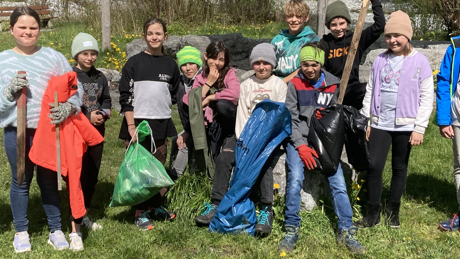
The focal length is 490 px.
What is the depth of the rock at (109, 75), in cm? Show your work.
Endpoints: (96, 69), (119, 72)
Physical size ≈ 40.3 cm
Apparent size = √((119 - 96)² + (72 - 69)²) = 23 px
Distance from the camera = focal length × physical size / apparent size = 490 × 40.3 / 23 = 858.6 cm
